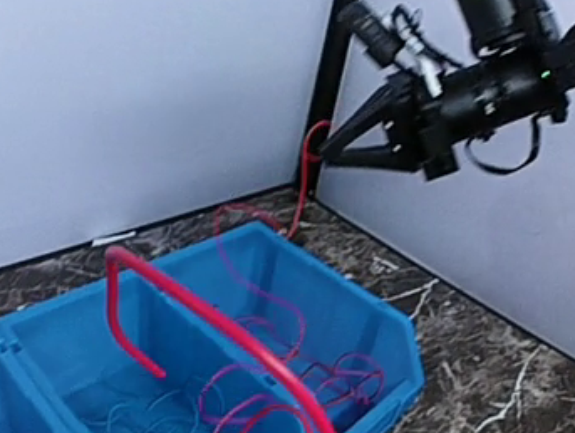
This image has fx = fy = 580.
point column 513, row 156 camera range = 0.739 meters.
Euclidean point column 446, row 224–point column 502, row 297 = 0.141 meters.
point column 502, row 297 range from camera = 0.812 meters.
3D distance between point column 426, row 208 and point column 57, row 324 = 0.594 meters.
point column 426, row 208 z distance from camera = 0.875 meters.
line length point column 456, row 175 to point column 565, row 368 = 0.322 meters.
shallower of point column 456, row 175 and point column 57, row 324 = Point column 57, row 324.
